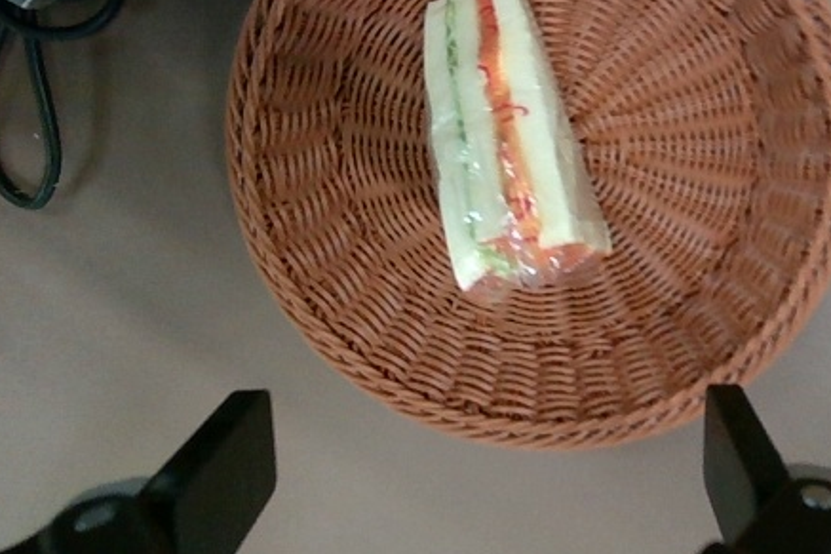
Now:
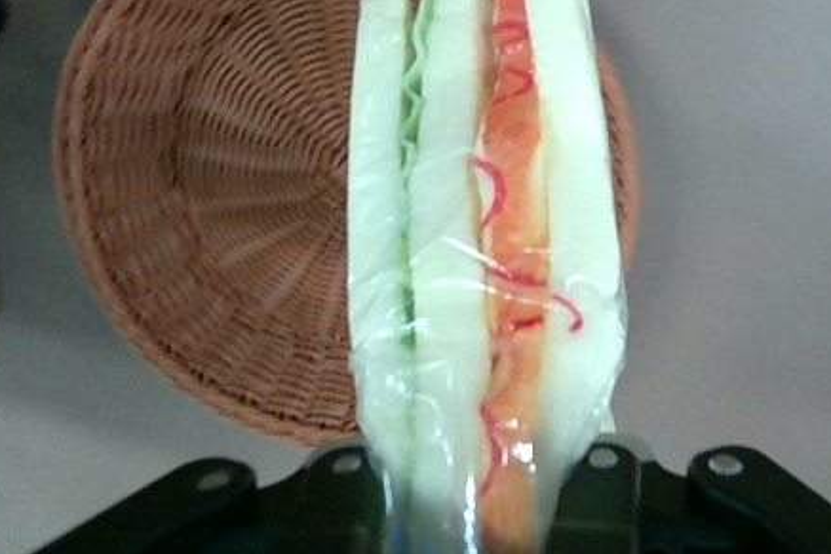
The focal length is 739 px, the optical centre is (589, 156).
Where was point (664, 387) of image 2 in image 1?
hidden
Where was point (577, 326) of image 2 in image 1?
moved
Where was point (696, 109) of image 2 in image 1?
out of view
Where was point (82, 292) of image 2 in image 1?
[191, 179]
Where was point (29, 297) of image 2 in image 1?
[132, 169]
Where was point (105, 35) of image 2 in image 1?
out of view
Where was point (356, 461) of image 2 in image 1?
on the gripper
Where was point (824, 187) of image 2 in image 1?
out of view
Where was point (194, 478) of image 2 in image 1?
on the gripper
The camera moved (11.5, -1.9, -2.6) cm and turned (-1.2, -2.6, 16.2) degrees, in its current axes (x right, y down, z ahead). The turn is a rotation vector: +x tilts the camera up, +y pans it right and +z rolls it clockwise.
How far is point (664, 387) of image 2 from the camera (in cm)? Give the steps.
Same point in image 1: hidden, so can't triangulate
Estimated depth: about 44.8 cm
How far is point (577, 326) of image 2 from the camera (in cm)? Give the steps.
Same point in image 1: it moved, so can't triangulate
Estimated depth: about 11.6 cm
